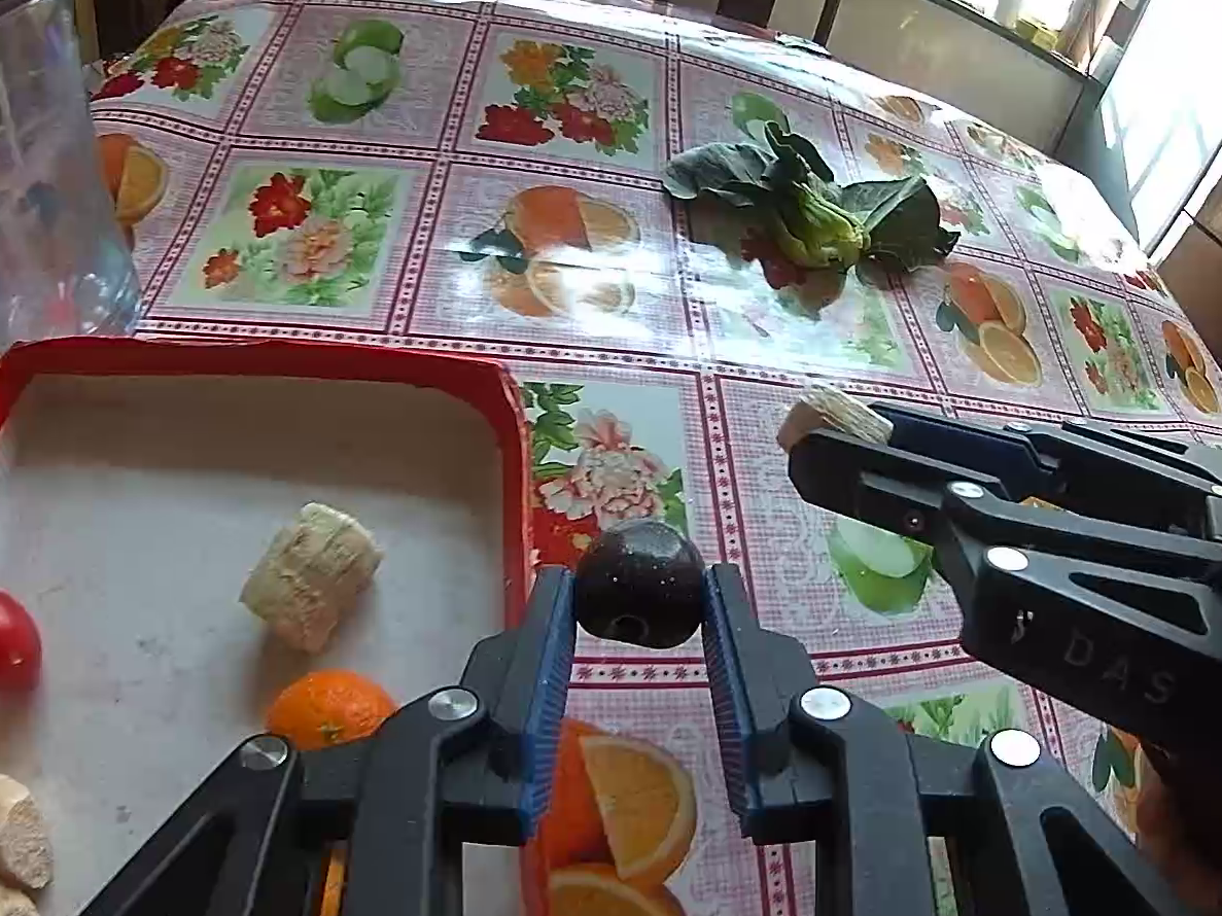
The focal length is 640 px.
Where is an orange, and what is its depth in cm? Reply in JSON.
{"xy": [327, 709], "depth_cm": 11.9}
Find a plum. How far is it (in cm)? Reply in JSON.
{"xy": [638, 586], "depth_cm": 11.6}
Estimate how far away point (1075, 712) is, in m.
0.189
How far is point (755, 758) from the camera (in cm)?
7.2
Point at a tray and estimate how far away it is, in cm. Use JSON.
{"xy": [518, 457], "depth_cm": 17.8}
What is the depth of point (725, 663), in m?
0.091
